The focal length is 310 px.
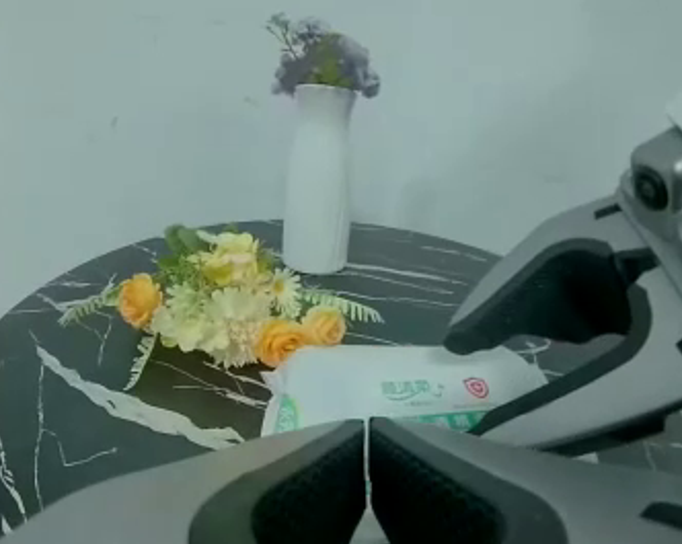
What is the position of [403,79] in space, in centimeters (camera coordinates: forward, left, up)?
(69.5, -15.0, 48.7)

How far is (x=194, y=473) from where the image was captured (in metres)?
0.068

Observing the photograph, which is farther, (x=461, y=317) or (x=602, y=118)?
(x=602, y=118)

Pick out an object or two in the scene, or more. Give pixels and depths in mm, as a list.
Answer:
- plain white wall (576, 64): 395 mm

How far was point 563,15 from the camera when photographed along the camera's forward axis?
38.2 centimetres

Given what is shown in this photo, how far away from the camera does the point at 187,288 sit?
0.756 feet

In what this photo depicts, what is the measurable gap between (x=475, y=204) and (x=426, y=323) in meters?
0.414

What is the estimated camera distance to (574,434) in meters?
0.078

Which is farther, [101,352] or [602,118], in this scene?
[602,118]

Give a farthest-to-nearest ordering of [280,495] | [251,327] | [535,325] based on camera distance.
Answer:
[251,327] > [535,325] > [280,495]

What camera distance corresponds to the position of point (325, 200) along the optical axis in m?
0.387

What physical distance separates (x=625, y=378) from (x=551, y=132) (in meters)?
0.567

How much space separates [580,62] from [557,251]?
0.542 meters

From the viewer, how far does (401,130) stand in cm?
75.2

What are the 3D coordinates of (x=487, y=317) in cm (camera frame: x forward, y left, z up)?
(14.7, -7.5, -2.3)

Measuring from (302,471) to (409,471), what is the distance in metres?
0.030

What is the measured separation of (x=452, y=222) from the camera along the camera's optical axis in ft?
2.253

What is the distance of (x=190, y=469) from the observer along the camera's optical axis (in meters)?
0.070
